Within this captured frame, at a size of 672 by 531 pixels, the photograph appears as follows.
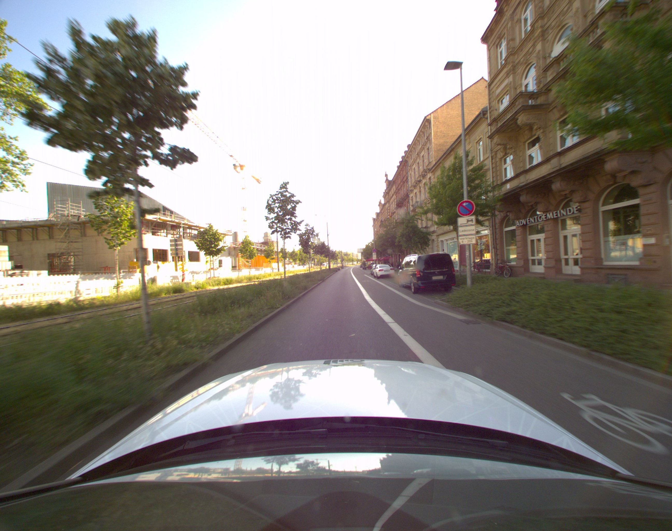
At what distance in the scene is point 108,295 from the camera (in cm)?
1277

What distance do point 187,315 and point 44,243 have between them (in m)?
59.2

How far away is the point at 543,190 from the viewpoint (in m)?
13.3

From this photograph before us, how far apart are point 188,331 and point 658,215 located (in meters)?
14.9

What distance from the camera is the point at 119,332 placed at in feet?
12.3

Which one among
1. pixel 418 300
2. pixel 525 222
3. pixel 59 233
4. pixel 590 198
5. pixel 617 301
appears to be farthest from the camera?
pixel 59 233

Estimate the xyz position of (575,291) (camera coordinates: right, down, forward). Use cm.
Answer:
(513, 59, 550)

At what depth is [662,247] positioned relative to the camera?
8.76 m

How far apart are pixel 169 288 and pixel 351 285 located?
12.1 metres

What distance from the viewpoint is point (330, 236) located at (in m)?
49.2

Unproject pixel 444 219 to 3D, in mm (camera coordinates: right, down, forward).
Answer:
(5585, -2345, 13493)

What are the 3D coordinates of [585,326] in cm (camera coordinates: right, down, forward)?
(418, 104, 429)

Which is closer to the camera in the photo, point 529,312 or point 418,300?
point 529,312

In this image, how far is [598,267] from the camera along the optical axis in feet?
35.7

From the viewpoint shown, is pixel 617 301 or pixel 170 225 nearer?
pixel 617 301

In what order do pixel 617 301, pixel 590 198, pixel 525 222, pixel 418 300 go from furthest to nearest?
1. pixel 525 222
2. pixel 590 198
3. pixel 418 300
4. pixel 617 301

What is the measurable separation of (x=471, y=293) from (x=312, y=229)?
1780 centimetres

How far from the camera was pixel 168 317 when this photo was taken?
470 cm

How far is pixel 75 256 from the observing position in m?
41.1

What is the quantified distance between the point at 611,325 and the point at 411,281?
28.7ft

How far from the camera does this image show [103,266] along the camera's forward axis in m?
40.4

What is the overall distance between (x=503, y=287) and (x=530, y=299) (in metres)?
1.72

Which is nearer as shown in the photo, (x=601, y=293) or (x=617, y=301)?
(x=617, y=301)
